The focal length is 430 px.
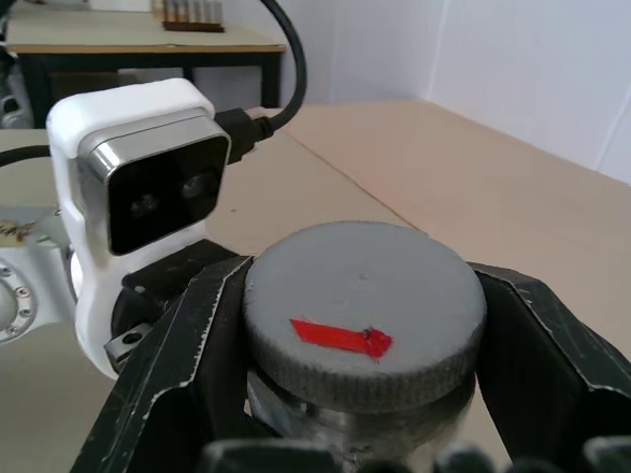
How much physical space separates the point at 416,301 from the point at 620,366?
0.108 feet

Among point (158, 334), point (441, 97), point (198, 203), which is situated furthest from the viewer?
point (441, 97)

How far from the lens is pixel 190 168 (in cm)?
13.1

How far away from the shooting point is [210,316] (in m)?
0.07

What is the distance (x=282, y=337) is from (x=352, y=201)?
17.29 inches

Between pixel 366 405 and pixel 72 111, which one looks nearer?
pixel 366 405

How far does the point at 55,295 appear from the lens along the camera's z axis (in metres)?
0.20

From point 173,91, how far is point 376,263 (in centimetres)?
8.5

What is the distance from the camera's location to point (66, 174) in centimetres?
11.9

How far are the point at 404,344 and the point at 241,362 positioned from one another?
3.1 centimetres

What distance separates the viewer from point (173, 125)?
0.12 metres

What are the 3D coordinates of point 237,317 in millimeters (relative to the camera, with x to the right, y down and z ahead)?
(-15, 15, 80)

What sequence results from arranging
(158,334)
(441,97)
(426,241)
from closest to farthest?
(158,334) → (426,241) → (441,97)

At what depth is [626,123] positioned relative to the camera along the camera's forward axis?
2.164ft

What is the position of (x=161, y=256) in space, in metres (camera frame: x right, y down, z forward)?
(-0.056, 0.007, 0.154)

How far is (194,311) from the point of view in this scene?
0.07 m

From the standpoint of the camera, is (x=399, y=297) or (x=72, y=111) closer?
(x=399, y=297)

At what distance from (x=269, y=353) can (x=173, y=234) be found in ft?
0.31

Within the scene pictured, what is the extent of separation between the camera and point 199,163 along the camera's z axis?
133mm

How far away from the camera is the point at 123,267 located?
14.4 centimetres

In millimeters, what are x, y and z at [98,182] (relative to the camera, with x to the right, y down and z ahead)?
(-58, -14, 112)

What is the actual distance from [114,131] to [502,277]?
4.04 inches

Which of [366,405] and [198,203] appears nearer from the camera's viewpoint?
[366,405]
